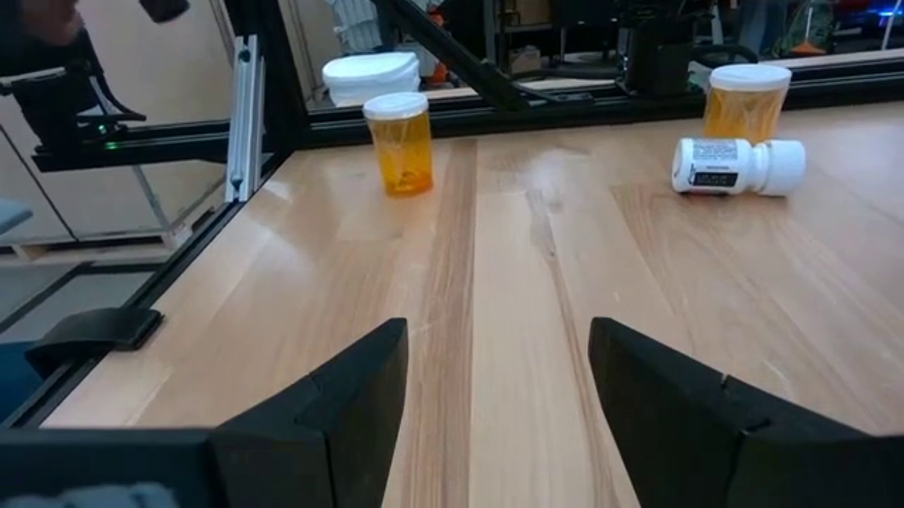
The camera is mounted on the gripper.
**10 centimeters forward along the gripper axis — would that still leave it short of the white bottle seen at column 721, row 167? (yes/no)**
Yes.

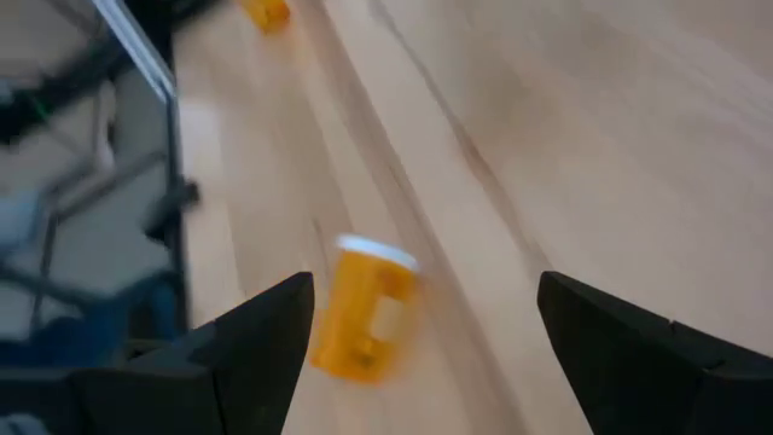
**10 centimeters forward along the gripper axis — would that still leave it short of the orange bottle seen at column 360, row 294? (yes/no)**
No.

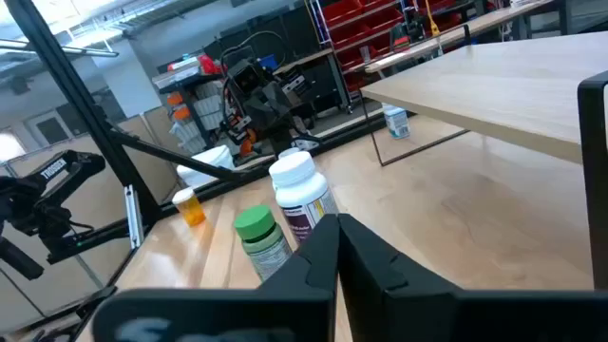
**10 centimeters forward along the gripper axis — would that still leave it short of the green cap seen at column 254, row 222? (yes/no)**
Yes.

